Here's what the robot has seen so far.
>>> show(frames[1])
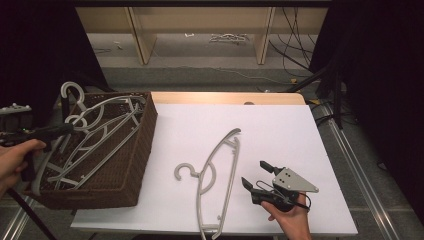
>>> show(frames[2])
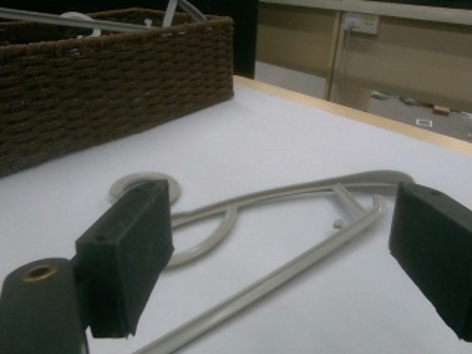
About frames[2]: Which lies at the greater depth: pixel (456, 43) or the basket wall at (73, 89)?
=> pixel (456, 43)
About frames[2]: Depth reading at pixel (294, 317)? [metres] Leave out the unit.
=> 0.205
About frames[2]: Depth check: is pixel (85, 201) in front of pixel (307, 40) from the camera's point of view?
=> Yes.
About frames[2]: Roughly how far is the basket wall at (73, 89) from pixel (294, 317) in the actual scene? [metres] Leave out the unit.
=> 0.327
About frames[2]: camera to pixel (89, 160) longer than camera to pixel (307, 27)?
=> No.
